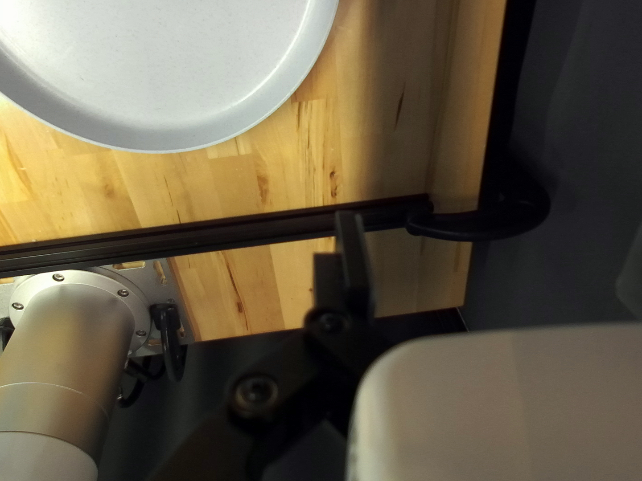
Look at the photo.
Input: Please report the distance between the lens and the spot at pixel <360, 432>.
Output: The depth is 2.7 inches.
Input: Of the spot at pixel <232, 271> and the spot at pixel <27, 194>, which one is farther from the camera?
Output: The spot at pixel <232, 271> is the farther one.
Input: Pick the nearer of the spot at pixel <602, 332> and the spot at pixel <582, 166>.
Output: I'd say the spot at pixel <602, 332>.
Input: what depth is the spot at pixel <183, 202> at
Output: It's roughly 15.4 inches from the lens.
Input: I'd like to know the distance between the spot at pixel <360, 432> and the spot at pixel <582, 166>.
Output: Straight line: 15.4 inches.
